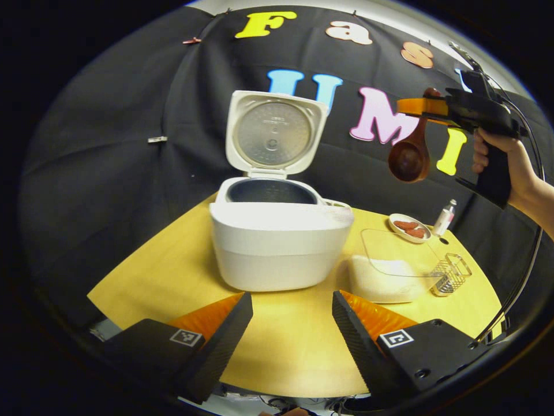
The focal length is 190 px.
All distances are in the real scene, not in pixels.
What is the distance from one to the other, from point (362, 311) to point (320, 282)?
0.246 m

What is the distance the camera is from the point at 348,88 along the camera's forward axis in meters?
0.595

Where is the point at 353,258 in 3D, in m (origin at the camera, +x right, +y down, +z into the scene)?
(0.179, 0.135, 0.393)

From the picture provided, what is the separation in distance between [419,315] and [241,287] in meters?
0.395

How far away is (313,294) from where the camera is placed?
325 millimetres

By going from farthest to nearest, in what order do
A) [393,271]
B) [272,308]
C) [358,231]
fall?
[358,231]
[393,271]
[272,308]

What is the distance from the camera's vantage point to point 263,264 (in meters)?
0.260

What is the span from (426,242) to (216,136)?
1051 mm

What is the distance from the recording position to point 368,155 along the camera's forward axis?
2.309ft

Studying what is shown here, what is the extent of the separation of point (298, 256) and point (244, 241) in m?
0.083

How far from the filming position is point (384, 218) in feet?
2.256

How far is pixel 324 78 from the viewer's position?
1.954 ft

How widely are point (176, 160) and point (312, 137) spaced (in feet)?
2.257

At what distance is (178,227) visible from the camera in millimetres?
471

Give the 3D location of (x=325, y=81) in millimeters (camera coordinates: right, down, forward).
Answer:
(197, -626, 603)

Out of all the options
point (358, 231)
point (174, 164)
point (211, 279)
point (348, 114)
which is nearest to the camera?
point (211, 279)

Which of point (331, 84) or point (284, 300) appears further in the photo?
point (331, 84)

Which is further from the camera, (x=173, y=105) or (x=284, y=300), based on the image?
(x=173, y=105)

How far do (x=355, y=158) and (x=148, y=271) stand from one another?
0.848 meters

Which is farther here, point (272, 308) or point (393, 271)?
point (393, 271)

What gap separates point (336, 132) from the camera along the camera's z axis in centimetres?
69.6

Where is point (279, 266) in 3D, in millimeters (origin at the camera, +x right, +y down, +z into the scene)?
(3, 99, 265)

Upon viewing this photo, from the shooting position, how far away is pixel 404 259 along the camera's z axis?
0.437 meters
